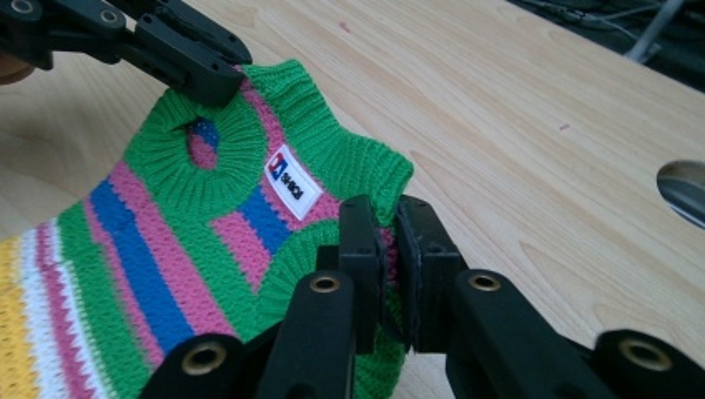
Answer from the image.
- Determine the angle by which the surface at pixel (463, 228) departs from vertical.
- 90 degrees
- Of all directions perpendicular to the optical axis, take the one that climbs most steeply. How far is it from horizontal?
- 34 degrees
